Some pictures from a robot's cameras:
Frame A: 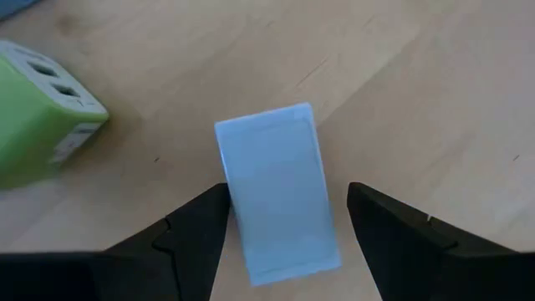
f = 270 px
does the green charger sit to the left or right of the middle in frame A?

Left

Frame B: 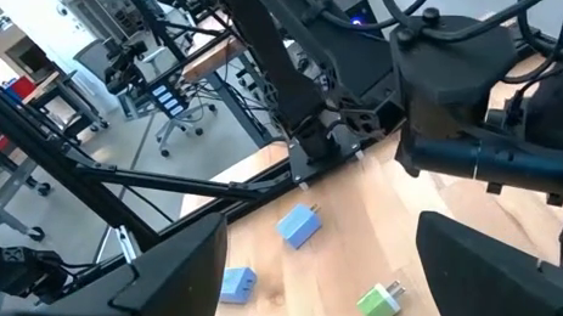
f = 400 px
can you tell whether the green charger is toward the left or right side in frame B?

Right

